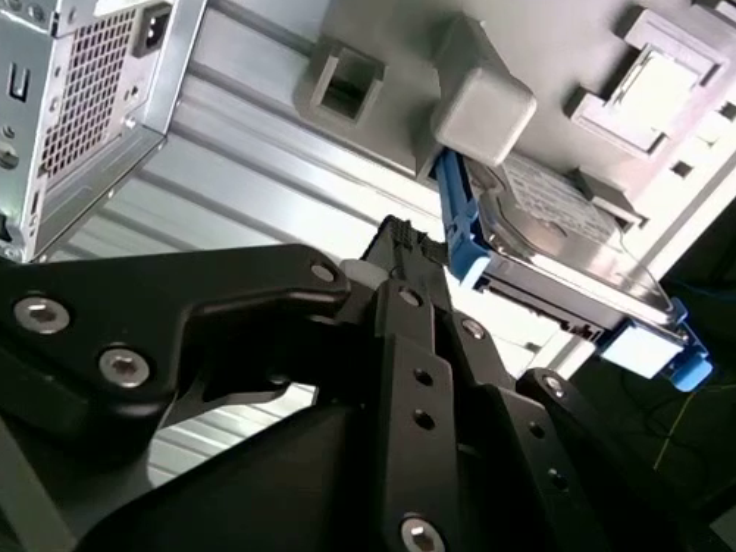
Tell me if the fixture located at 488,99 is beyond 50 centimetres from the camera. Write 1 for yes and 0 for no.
0

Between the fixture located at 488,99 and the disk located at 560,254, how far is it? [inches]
Just about 2.9 inches.

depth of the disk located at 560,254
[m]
That's 0.236 metres.

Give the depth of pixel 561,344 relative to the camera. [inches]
Depth: 17.1 inches.

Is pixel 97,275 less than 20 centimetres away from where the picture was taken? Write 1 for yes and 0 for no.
1

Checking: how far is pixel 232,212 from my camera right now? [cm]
It's 39.0 centimetres away.

